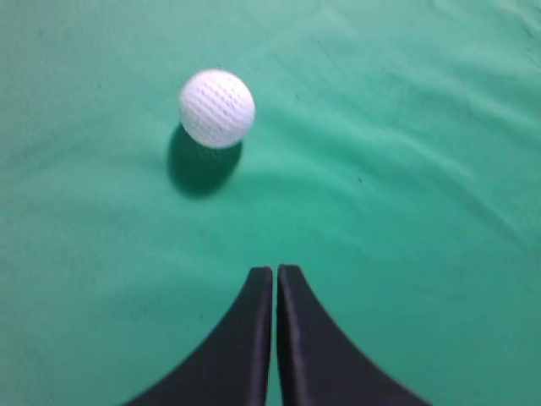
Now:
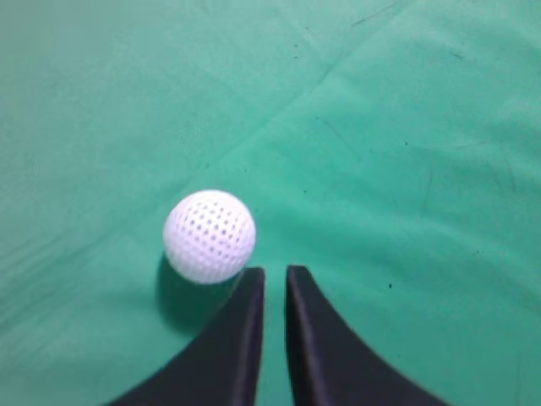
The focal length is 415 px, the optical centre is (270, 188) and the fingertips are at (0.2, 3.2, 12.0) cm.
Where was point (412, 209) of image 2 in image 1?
[383, 122]
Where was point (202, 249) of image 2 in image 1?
[210, 115]
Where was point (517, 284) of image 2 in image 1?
[466, 193]
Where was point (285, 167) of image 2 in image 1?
[282, 74]
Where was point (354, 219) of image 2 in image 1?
[336, 124]
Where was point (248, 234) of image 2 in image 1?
[249, 108]
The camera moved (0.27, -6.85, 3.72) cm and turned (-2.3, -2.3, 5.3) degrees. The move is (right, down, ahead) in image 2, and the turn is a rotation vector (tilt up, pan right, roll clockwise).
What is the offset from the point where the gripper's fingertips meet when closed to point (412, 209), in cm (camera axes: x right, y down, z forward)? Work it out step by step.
Same point in image 1: (383, 122)
Lens distortion: small
Without the rotation = (383, 122) rotated by (2.3, 2.3, -5.3) degrees = (395, 93)
Disparity in y = 93 - 209 = -116 px
Pixels from centre = 93 - 188 = -95 px
Depth = (focal length · move down - pixels from centre · move ahead) / disparity = (415 · (-6.85) - (-95) · 3.72) / (-116) = (-2842.75 - (-353.4)) / (-116) = -2489.35 / (-116) = 21.5 cm
Right of the camera = (x - centre x) · depth / focal length = (412 - 270) · 21.5 / 415 = 7.4 cm
Down from the camera = (y - centre y) · depth / focal length = (209 - 188) · 21.5 / 415 = 1.1 cm
Offset = (right, down, depth) - fingertips = (7.4, 1.1, 21.5) - (0.2, 3.2, 12.0) = (7.2, -2.1, 9.5) cm
If I closed now, would that point be between the fingertips? no
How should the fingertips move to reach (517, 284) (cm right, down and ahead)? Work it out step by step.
Same point in image 1: (466, 193)
Lens distortion: small
Without the rotation = (466, 193) rotated by (2.3, 2.3, -5.3) degrees = (486, 157)
Disparity in y = 157 - 284 = -127 px
Pixels from centre = 157 - 188 = -31 px
Depth = (focal length · move down - pixels from centre · move ahead) / disparity = (415 · (-6.85) - (-31) · 3.72) / (-127) = (-2842.75 - (-115.32)) / (-127) = -2727.43 / (-127) = 21.5 cm
Right of the camera = (x - centre x) · depth / focal length = (517 - 270) · 21.5 / 415 = 12.8 cm
Down from the camera = (y - centre y) · depth / focal length = (284 - 188) · 21.5 / 415 = 5.0 cm
Offset = (right, down, depth) - fingertips = (12.8, 5.0, 21.5) - (0.2, 3.2, 12.0) = (12.6, 1.8, 9.5) cm
If I closed now, would that point be between the fingertips? no
